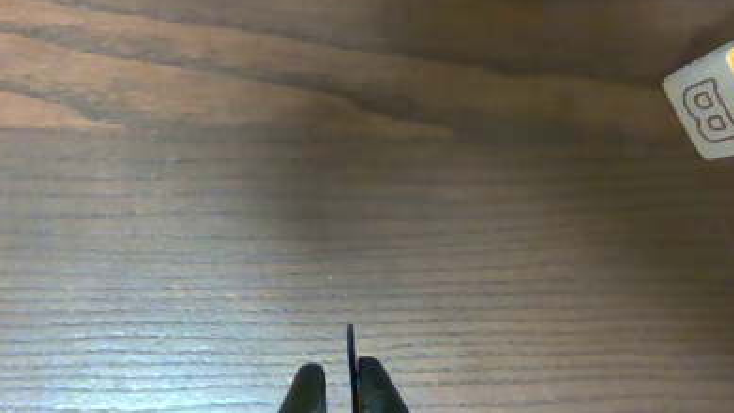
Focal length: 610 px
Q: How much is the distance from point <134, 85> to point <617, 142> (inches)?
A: 6.0in
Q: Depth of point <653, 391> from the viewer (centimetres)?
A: 19.8cm
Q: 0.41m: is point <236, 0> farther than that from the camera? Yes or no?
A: no
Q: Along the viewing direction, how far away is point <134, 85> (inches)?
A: 7.1in
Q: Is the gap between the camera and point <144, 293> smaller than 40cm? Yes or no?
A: yes
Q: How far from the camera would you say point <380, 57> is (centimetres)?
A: 19.2cm
